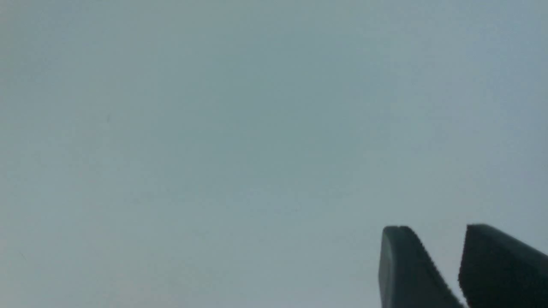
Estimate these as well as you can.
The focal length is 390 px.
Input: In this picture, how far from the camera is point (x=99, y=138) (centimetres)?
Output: 36.6
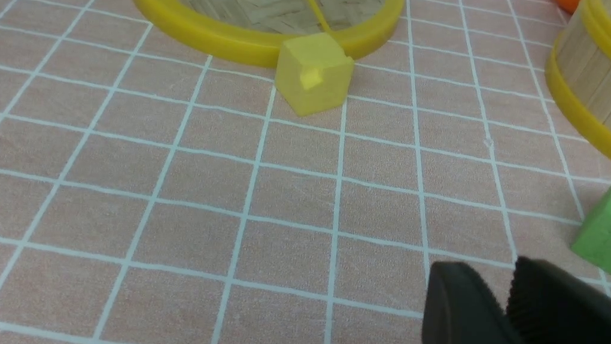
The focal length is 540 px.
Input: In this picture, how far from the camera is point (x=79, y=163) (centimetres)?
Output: 29.5
